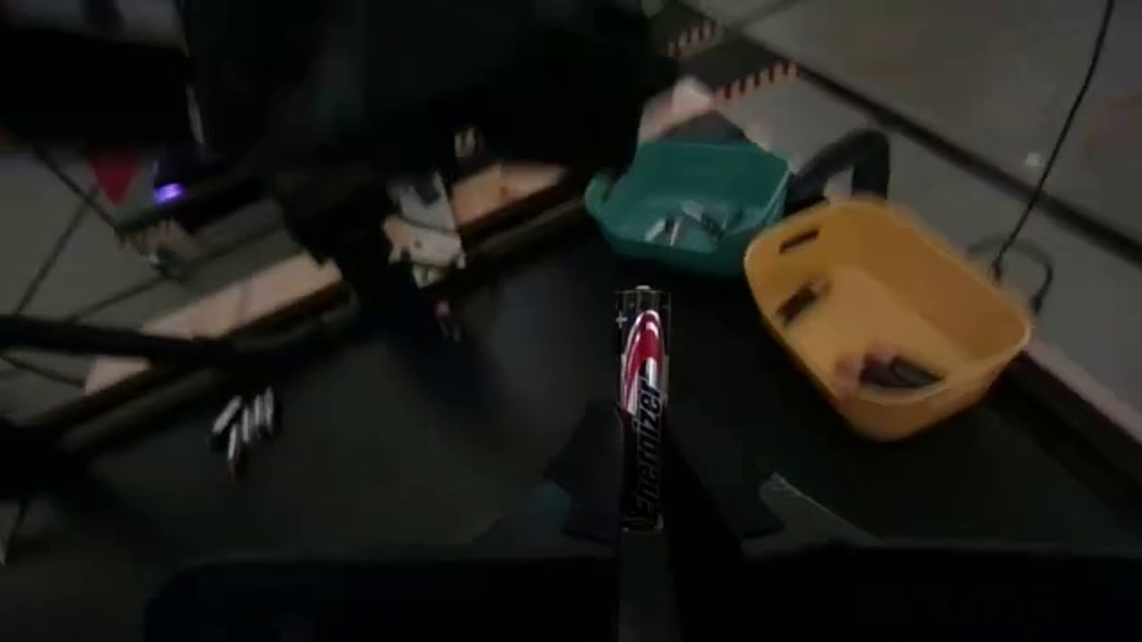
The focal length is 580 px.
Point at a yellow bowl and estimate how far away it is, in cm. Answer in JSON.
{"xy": [884, 312], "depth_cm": 39.5}
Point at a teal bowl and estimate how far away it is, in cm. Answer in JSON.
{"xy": [698, 197], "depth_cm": 53.0}
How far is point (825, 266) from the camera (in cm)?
42.1
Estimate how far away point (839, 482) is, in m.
0.336
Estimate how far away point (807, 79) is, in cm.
222.9
